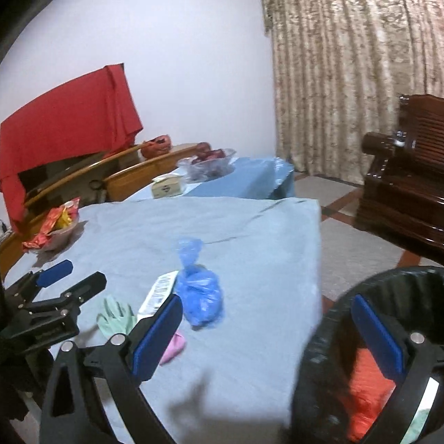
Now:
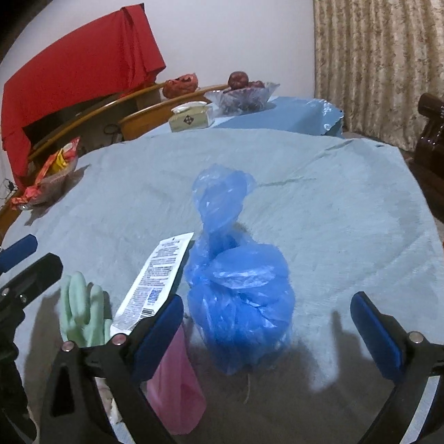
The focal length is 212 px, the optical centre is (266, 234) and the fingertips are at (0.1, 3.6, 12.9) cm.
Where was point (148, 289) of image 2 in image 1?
[155, 298]
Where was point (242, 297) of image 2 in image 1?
[198, 290]
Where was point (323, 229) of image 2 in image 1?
[247, 264]
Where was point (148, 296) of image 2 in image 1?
[156, 301]
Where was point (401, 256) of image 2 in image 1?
[286, 274]
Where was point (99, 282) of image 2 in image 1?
[120, 300]
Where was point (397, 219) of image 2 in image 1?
[291, 253]
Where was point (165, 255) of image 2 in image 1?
[163, 283]
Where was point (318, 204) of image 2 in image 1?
[247, 250]
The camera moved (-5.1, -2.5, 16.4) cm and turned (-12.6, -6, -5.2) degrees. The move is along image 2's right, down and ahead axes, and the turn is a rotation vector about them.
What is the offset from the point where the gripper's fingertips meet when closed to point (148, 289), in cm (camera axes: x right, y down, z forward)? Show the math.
In image 1: (155, 298)
Lens distortion: too large to triangulate
Estimated depth ≈ 14.7 cm
Right of the camera ≈ -9.6 cm
Down from the camera ≈ 4.5 cm
Offset = (right, down, depth) - fingertips = (-9.6, 4.5, 14.7) - (0.1, 3.6, 12.9) = (-9.7, 0.9, 1.8) cm
Between the fingers? no
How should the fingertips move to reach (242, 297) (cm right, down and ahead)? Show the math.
In image 1: (198, 290)
Lens distortion: too large to triangulate
Estimated depth ≈ 10.5 cm
Right of the camera = (x - centre x) * depth / focal length = (242 - 266) * 10.5 / 212 = -1.2 cm
Down from the camera = (y - centre y) * depth / focal length = (297 - 234) * 10.5 / 212 = 3.1 cm
Offset = (right, down, depth) - fingertips = (-1.2, 3.1, 10.5) - (0.1, 3.6, 12.9) = (-1.3, -0.5, -2.4) cm
Between the fingers? maybe
